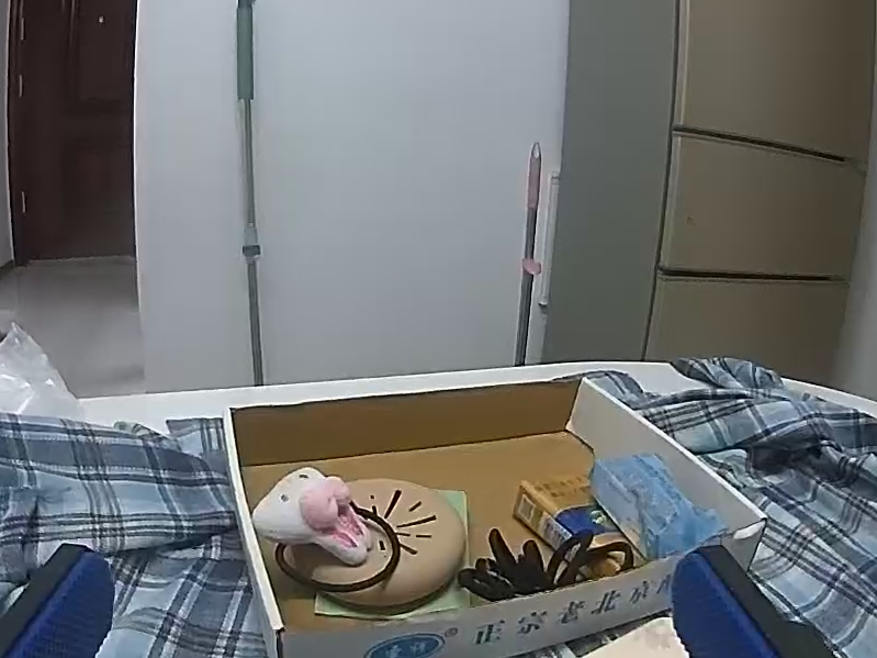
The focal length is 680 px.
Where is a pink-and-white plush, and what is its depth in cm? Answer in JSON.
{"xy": [305, 506], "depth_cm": 27.7}
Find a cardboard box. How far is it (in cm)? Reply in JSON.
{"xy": [482, 443], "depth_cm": 43.5}
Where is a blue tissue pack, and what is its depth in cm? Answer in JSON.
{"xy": [634, 487], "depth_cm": 31.0}
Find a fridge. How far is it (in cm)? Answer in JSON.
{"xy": [720, 60], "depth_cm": 97.7}
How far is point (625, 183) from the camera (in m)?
1.208
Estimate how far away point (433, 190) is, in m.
1.460
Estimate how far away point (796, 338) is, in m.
1.217
